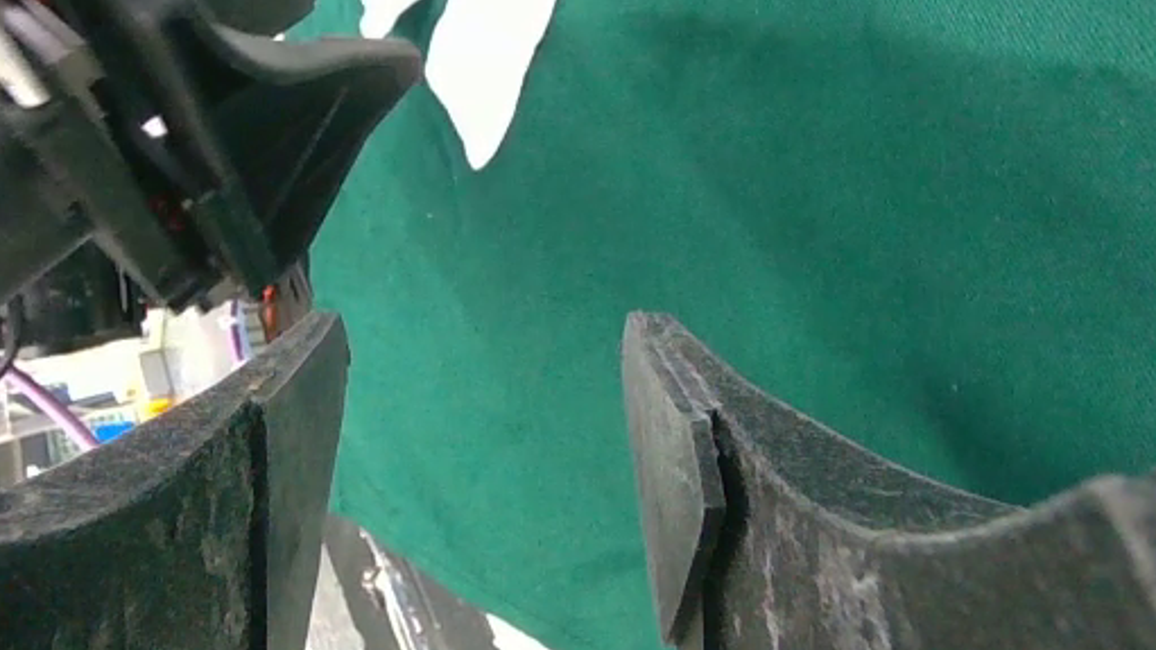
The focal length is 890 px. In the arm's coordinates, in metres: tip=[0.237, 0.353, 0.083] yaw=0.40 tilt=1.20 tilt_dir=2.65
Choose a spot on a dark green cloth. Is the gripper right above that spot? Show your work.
Dark green cloth: at (899, 127)
Spot straight below the gripper: (751, 293)
Error right in the image ≈ 0.034 m
Error up in the image ≈ 0.034 m
Image right, in the arm's axes = (cos(yaw), sin(yaw)) = (cos(0.40), sin(0.40)) = (0.921, 0.389)
Image up, in the arm's axes = (-sin(yaw), cos(yaw)) = (-0.389, 0.921)
Move = error right × image right + error up × image up = 0.034 × (0.921, 0.389) + 0.034 × (-0.389, 0.921) = (0.018, 0.045) m
Goal = tip + move = (0.237, 0.353) + (0.018, 0.045) = (0.255, 0.398) m
Distance to move = √(0.018² + 0.045²) = 0.048 m
Lined up (within 0.02 m)? 0.048 ≥ 0.02, so no
